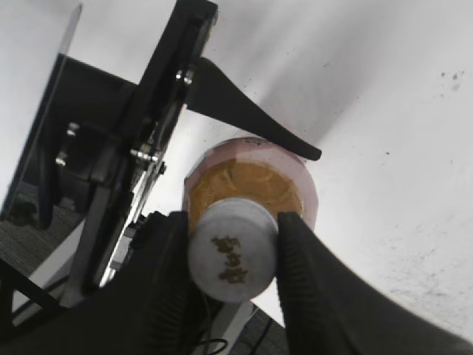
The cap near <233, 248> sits 0.4 in from the gripper's fingertips.
